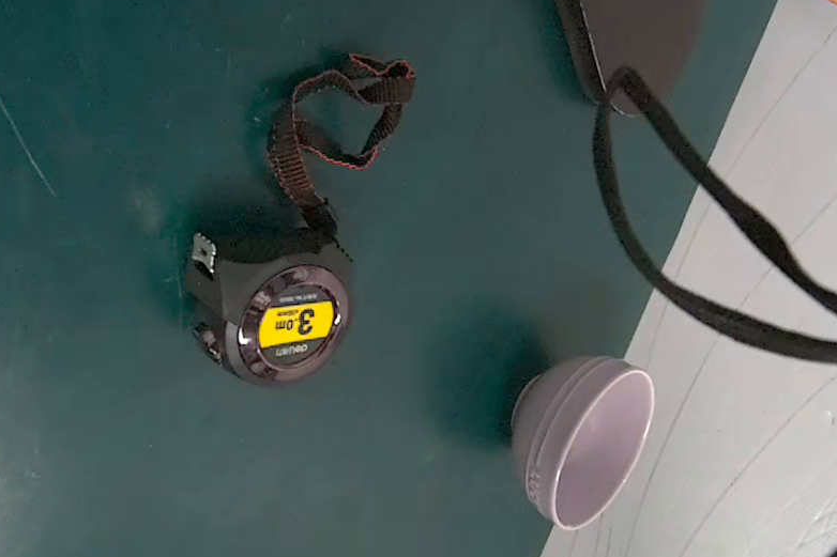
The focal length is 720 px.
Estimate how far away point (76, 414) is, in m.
0.272
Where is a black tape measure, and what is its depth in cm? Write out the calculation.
Pixel: (268, 285)
Opposite edges: (245, 379), (329, 70)
Apparent span = √((329 − 245)² + (379 − 70)²) = 320 px
Real span ≈ 12.3 cm
Distance from the camera = focal length × real span / apparent span = 720 × 12.3 / 320 = 27.7 cm
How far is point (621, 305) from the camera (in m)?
0.557
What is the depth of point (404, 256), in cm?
36.9
